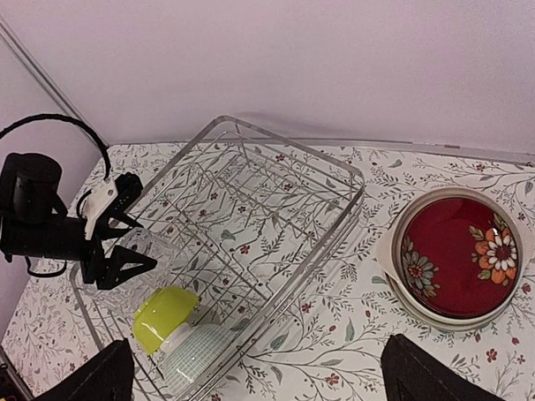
**Laying a cloth over one half of the frame, left or right, which half leaves the red plate seen at (461, 258) uncovered?
A) right
B) left**
B

**If someone blew on the red plate seen at (461, 258) from the side facing away from the middle of the photo, which way would it drift in the image, right or left?
A) left
B) right**
A

